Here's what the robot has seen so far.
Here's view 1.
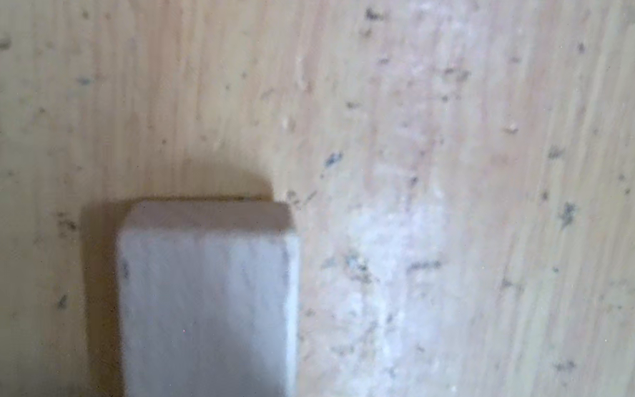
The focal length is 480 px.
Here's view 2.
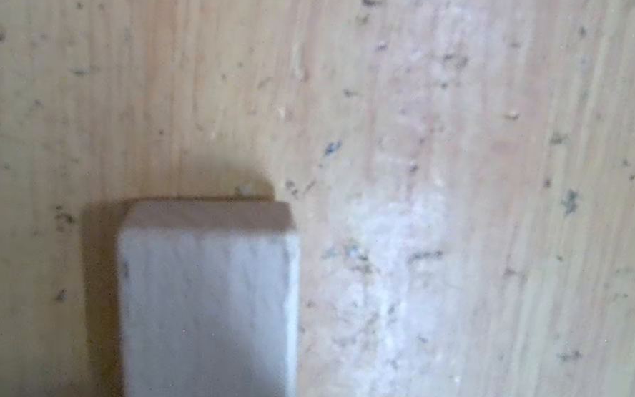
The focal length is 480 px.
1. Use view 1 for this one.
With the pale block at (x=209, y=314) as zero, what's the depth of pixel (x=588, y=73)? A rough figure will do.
About 1 in.
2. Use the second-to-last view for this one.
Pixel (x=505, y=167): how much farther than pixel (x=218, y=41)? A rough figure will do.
1 in more distance.
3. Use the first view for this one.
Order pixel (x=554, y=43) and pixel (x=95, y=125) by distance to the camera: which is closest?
It's pixel (x=95, y=125).
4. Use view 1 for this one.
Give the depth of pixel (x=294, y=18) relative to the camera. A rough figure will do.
Somewhere near 3 in.
